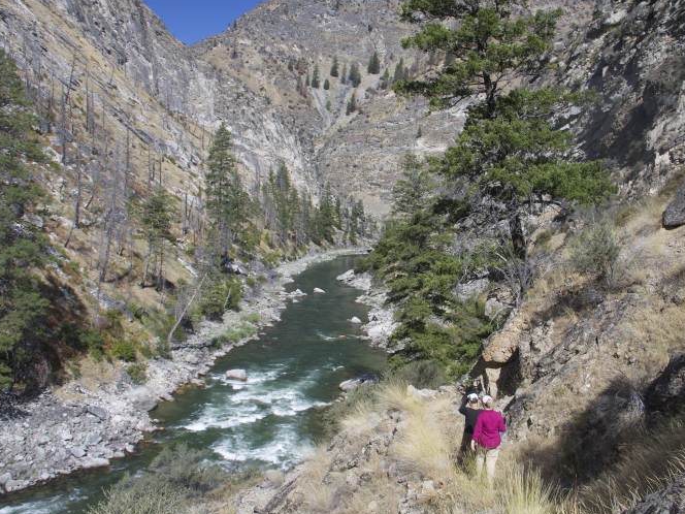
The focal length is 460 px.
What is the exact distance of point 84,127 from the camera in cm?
6752

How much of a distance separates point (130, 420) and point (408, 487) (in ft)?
77.2

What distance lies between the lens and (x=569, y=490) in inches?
196

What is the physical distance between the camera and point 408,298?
24.5 meters

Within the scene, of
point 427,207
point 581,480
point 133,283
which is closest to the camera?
point 581,480

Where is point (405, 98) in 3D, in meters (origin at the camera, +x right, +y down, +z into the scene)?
(1.94, -4.82, 14.05)

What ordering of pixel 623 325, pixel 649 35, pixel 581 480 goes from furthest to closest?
pixel 649 35
pixel 623 325
pixel 581 480

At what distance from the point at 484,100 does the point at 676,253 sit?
6785 millimetres

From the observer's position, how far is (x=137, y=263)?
4563cm

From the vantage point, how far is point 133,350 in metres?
33.4

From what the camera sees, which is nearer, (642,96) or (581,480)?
(581,480)

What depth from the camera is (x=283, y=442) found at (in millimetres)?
24095

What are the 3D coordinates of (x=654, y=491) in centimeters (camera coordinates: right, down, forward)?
(253, 190, 365)

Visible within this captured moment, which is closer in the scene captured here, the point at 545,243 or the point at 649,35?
the point at 545,243

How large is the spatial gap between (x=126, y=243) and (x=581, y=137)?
41.8 metres

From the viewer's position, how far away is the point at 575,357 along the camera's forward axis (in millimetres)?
7778

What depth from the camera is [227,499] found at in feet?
56.9

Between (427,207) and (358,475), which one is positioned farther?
(427,207)

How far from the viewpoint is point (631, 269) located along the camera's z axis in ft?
28.5

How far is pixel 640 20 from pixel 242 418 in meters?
40.9

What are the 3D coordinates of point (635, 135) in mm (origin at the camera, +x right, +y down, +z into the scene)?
(17202, -7099, 26426)

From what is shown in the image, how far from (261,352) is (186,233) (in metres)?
30.7

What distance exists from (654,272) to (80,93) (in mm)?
85235
